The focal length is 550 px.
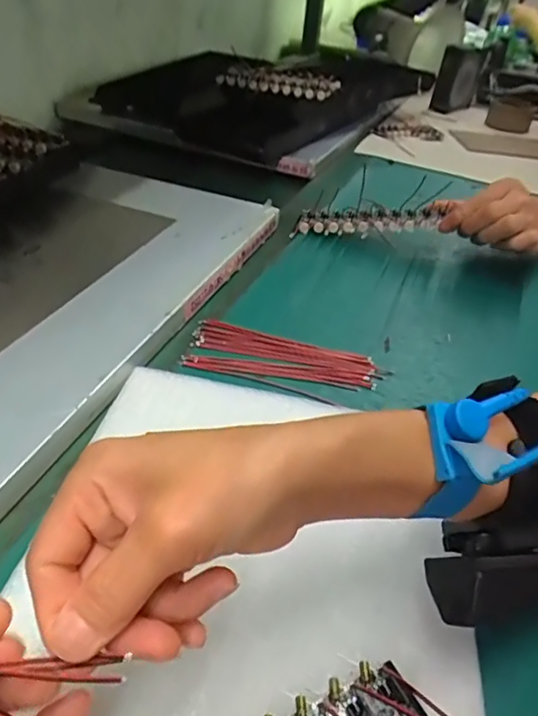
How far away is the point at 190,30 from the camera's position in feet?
3.843

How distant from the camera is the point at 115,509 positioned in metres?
0.181

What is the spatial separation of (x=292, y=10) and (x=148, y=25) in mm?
612

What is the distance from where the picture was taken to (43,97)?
0.829 m

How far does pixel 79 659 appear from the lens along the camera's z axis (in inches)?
6.66

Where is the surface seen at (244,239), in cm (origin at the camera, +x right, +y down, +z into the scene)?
(-2.4, -11.6, 54.4)

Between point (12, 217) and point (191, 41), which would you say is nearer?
point (12, 217)

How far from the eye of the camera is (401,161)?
0.892 meters

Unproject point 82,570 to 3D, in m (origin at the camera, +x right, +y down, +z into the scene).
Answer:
(-0.063, 0.072, 0.188)

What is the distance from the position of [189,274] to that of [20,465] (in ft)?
0.774

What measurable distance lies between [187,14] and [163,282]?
92.6 centimetres

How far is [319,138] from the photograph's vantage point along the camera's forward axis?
2.750ft

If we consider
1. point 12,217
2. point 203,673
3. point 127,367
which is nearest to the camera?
point 203,673

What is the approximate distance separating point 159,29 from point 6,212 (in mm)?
715

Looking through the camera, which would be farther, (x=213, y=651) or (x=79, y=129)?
(x=79, y=129)

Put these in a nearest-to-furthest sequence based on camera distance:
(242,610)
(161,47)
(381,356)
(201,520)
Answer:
(201,520), (242,610), (381,356), (161,47)

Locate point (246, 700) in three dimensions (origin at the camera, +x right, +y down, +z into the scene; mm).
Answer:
(-9, 140, 226)

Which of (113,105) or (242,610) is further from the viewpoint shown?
(113,105)

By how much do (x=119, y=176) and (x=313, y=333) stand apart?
30.7 cm

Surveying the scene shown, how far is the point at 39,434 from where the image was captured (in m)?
0.318

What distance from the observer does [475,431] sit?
211mm

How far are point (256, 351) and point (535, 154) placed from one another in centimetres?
83.2

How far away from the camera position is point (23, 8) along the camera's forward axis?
73.9cm
